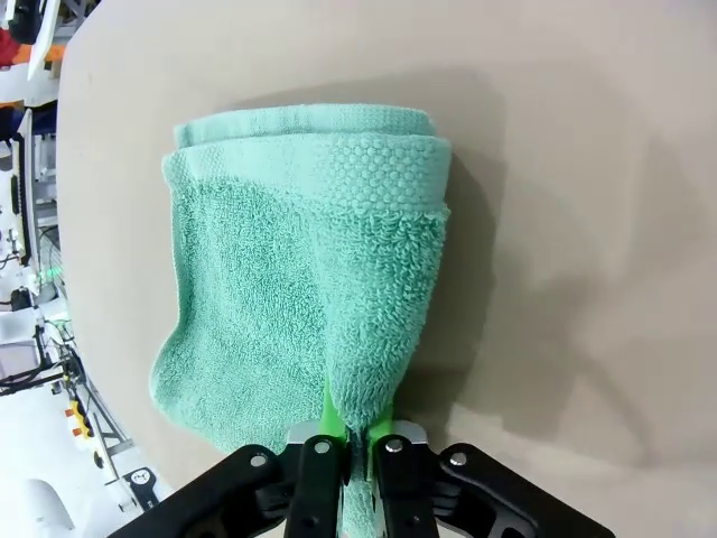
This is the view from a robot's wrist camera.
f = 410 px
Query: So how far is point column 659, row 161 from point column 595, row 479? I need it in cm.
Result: 10.5 cm
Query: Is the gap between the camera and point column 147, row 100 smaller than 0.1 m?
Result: no
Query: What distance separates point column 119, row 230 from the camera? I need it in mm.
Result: 345 mm
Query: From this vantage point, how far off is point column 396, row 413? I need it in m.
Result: 0.164 m
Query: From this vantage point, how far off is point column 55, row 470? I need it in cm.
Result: 178.7 cm
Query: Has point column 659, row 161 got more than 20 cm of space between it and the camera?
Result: no
